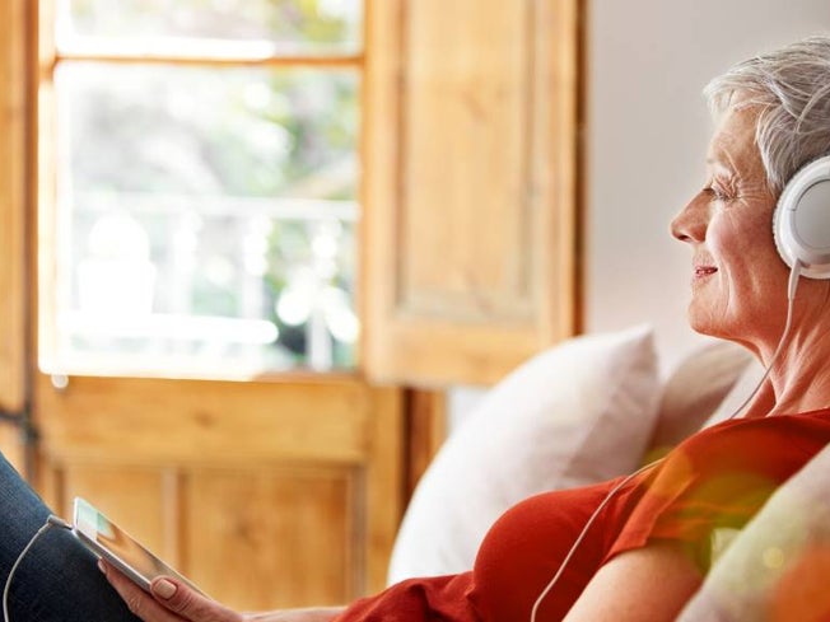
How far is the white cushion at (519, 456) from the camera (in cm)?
257.6
